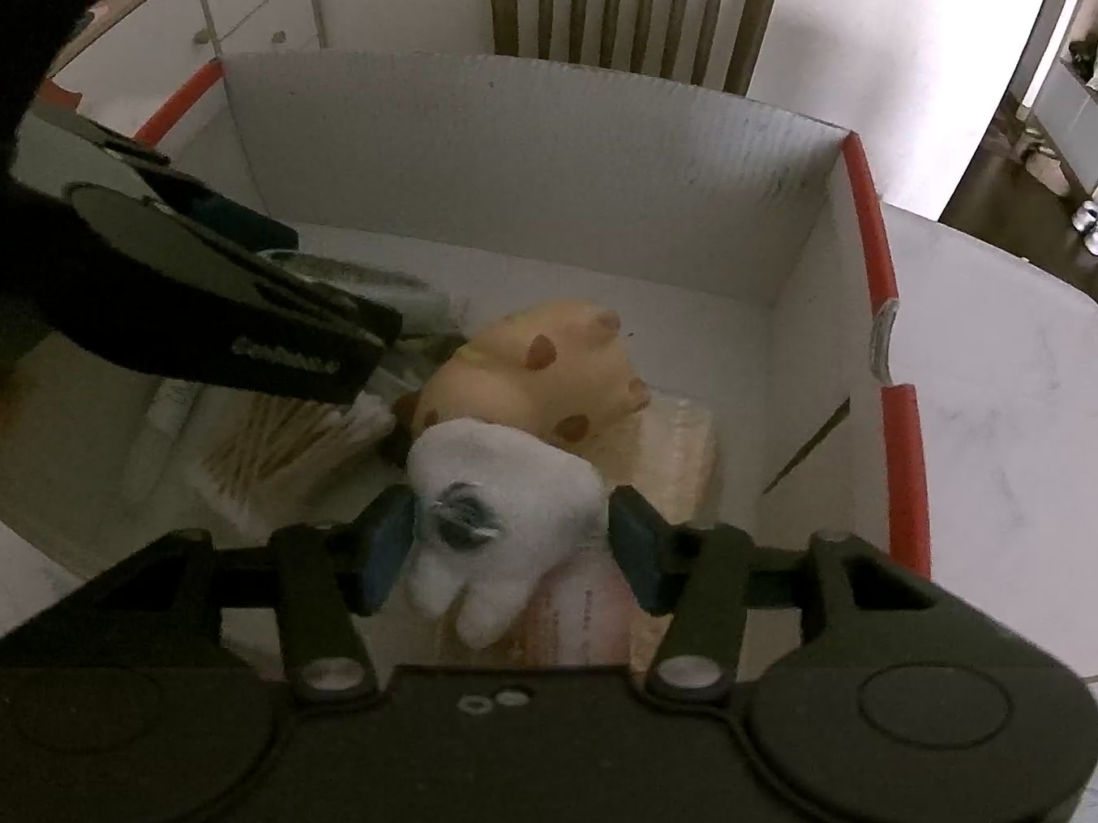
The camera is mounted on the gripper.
Width across the white tooth-shaped plush, please. 1.9 inches.
What's the depth of the white tooth-shaped plush in this frame? 5.1 inches.
